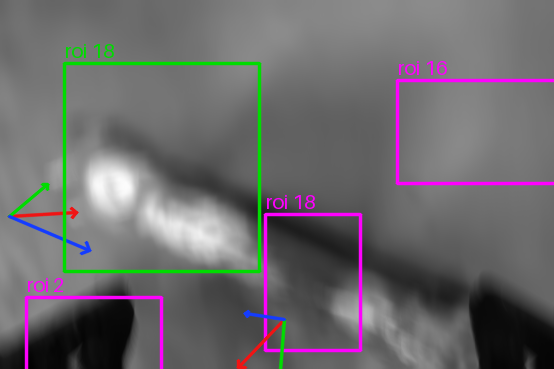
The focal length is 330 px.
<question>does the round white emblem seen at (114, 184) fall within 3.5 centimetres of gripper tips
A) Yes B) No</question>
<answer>B</answer>
